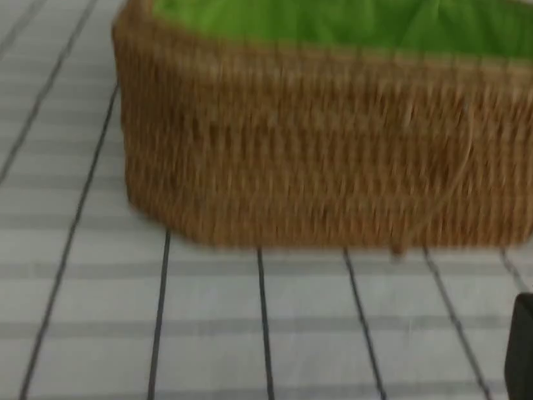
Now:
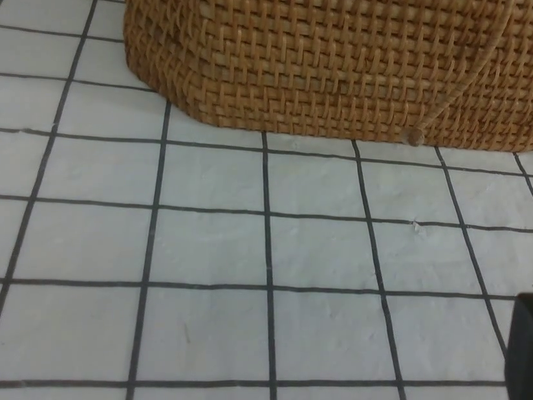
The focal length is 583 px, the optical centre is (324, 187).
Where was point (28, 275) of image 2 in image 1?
out of view
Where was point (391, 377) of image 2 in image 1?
out of view
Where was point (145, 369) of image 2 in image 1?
out of view
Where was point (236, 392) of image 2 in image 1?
out of view
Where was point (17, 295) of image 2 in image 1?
out of view
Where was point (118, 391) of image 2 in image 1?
out of view
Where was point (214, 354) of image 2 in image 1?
out of view
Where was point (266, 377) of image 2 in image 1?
out of view
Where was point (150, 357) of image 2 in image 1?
out of view
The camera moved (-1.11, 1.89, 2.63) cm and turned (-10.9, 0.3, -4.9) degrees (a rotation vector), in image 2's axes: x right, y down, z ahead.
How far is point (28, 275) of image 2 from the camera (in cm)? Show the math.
Match in image 1: out of view, so can't triangulate
Depth ≈ 22.6 cm
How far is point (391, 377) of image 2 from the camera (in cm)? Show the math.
Match in image 1: out of view, so can't triangulate
Depth ≈ 23.0 cm
